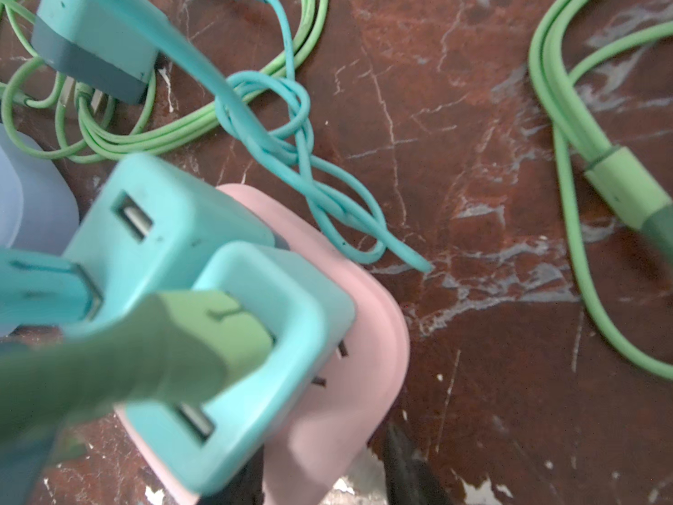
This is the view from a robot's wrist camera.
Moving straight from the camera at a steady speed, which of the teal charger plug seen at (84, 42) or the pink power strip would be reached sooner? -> the pink power strip
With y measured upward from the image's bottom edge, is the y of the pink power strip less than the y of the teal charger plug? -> yes
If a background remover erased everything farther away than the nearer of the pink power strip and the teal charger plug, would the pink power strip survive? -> yes
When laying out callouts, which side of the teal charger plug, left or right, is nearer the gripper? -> right
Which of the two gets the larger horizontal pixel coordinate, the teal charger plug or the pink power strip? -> the pink power strip
